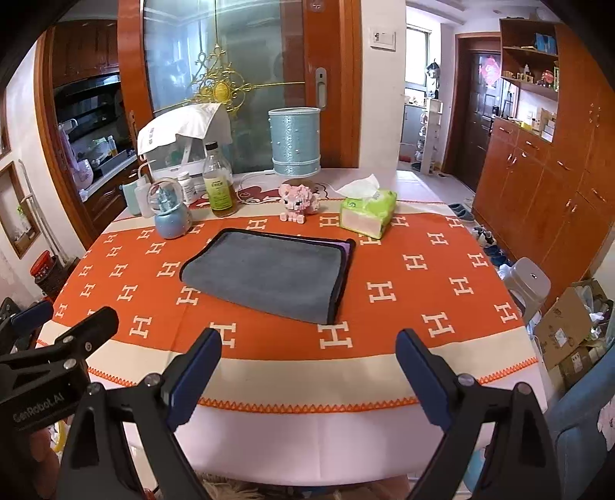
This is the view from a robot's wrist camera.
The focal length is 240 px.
Operator: The spot at (x=461, y=123) is how far from the camera? Reply in plain English.
Robot: About 225.2 centimetres.
Operator: Which one is farther, camera-wise: the spot at (x=208, y=135) or the spot at (x=216, y=239)? Reply in plain English.
Robot: I think the spot at (x=208, y=135).
Operator: From this vantage point, how far off is the spot at (x=129, y=125)? Reply in plain English.
Robot: Roughly 65.3 centimetres.
Operator: Does the spot at (x=323, y=386) appear deeper in the image than the spot at (x=261, y=97)? Yes or no?
Robot: no
Operator: is the spot at (x=394, y=73) further away than 30 centimetres from cam
Yes or no?
Robot: yes
Operator: What distance is there between the spot at (x=394, y=73) and the spot at (x=261, y=97)? Reply in plain English.
Robot: Best guess: 47.7 centimetres.
